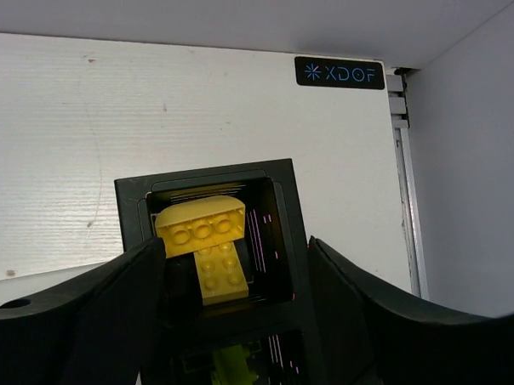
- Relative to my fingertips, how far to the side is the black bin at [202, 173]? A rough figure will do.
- Left 22mm
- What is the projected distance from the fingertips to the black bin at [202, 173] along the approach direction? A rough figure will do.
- 58mm
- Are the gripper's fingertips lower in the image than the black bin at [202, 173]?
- Yes
